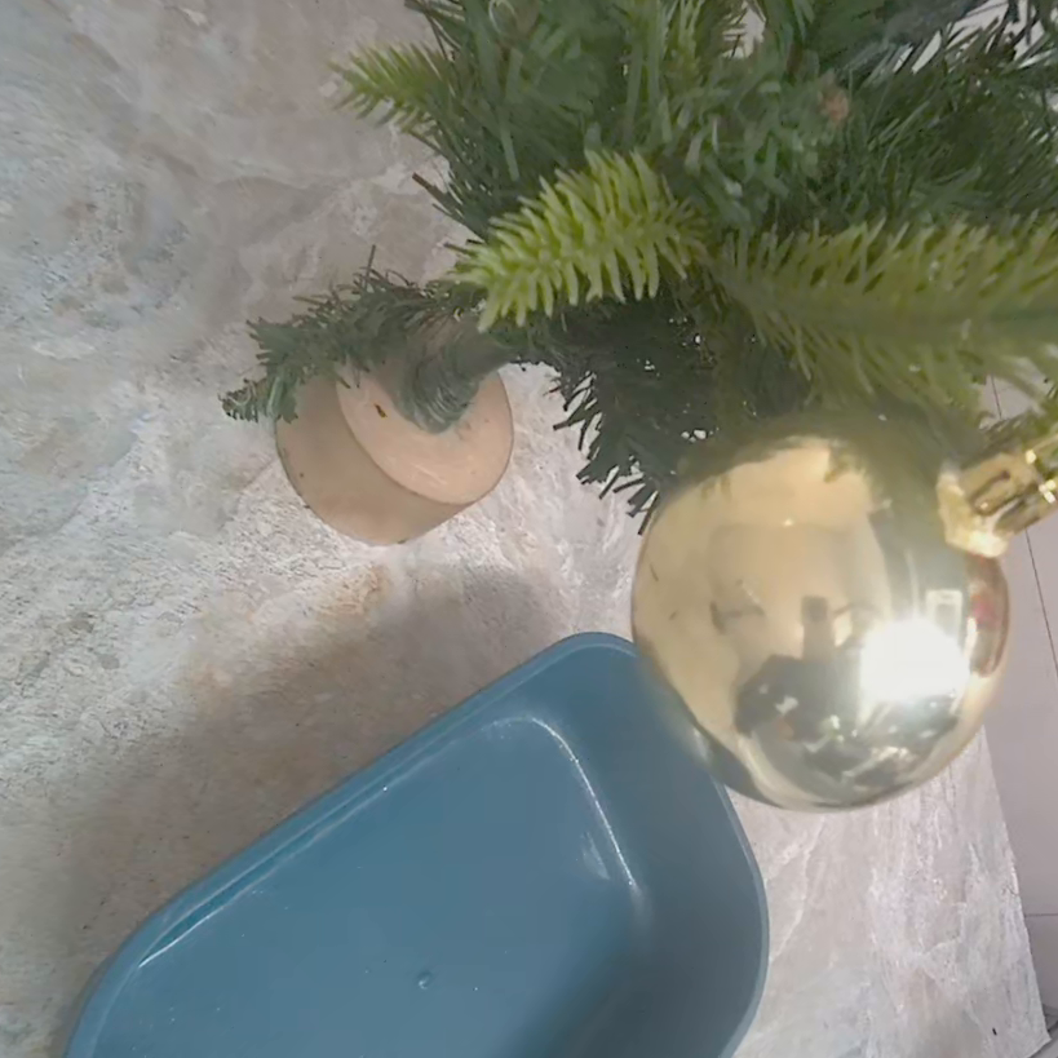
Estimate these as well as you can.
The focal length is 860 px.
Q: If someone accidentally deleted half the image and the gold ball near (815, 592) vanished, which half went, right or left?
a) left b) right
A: b
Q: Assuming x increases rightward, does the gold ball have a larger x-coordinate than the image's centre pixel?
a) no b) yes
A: b
